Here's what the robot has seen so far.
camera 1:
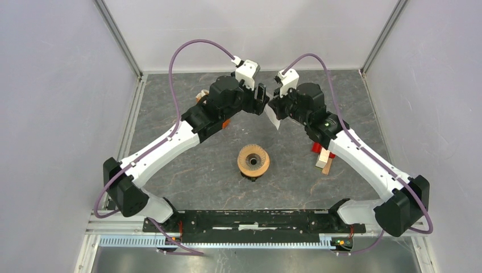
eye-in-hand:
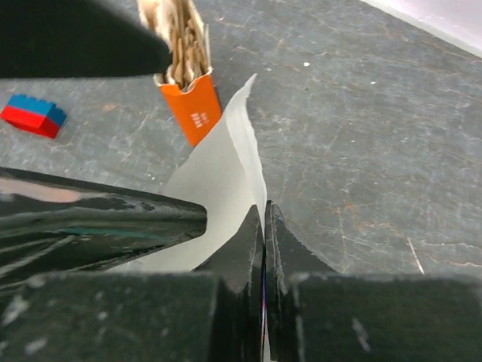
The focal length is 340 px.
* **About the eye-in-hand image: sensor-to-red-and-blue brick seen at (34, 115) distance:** 45.0 centimetres.
